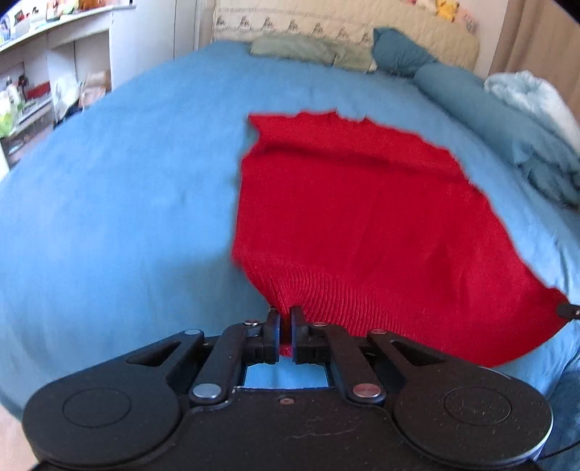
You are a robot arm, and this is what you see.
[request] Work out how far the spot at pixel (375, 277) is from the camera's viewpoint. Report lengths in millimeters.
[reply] 244 mm.
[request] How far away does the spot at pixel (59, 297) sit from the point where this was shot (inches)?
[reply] 7.0 in.
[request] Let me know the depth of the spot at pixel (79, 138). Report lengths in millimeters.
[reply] 358 mm.
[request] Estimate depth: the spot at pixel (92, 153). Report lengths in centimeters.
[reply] 32.9 cm.
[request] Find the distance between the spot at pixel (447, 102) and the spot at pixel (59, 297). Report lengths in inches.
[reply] 49.7 in.
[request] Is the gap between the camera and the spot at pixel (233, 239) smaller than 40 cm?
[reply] Yep.
